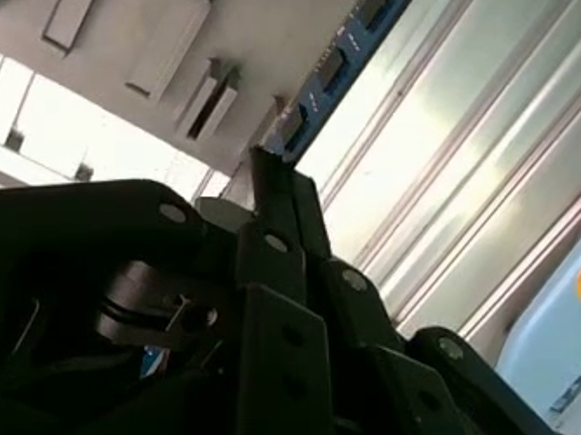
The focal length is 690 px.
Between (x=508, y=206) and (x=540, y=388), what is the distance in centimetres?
10.7

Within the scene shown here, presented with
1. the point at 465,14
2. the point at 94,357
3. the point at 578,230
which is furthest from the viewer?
the point at 578,230

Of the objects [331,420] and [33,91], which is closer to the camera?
[331,420]

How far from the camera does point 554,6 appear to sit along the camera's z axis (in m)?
0.33

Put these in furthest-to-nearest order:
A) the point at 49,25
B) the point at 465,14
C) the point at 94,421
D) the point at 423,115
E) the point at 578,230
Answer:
the point at 578,230
the point at 423,115
the point at 465,14
the point at 49,25
the point at 94,421

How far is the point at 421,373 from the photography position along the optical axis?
0.10m

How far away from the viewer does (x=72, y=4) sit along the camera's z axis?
0.30m

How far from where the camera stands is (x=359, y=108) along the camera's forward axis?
348 mm

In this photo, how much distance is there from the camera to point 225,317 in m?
0.10

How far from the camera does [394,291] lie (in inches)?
15.85

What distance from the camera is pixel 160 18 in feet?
1.03

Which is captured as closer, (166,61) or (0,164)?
(166,61)

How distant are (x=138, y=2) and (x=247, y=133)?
81 mm

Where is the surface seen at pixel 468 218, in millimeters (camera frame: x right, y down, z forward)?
(95, 1, 381)

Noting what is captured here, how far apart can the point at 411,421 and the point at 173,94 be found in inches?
10.53

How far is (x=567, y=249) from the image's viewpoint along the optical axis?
39.2cm

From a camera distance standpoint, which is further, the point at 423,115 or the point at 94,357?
the point at 423,115

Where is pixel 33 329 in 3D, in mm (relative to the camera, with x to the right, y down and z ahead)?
(-37, 16, 95)

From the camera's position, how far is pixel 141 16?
1.032ft

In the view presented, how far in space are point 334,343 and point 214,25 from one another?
0.24 metres

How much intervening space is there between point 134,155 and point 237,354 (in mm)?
283

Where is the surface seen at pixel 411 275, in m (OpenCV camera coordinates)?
(0.068, 0.033, 0.398)

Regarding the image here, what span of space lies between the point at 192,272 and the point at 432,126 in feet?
0.87
